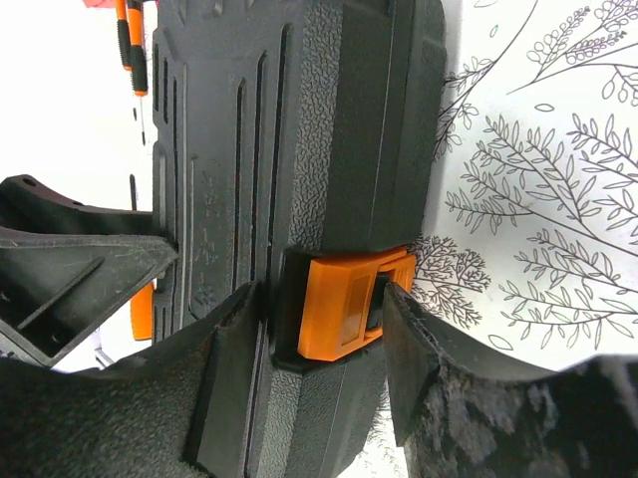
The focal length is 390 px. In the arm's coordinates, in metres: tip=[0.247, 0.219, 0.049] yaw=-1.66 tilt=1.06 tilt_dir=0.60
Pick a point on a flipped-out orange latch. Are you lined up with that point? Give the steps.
Flipped-out orange latch: at (340, 289)
Where the gripper would land if lowered vertically: (320, 292)
Error right in the image ≈ 0.023 m
Error up in the image ≈ 0.008 m
Image right, in the arm's axes = (cos(yaw), sin(yaw)) = (cos(-1.66), sin(-1.66)) = (-0.089, -0.996)
Image up, in the arm's axes = (-sin(yaw), cos(yaw)) = (0.996, -0.089)
Move = error right · image right + error up · image up = 0.023 · (-0.089, -0.996) + 0.008 · (0.996, -0.089) = (0.006, -0.024) m
Goal = tip + move = (0.247, 0.219) + (0.006, -0.024) = (0.253, 0.195) m
Distance to move = √(0.006² + (-0.024)²) = 0.025 m
Lined up (within 0.02 m)? 0.025 ≥ 0.02, so no
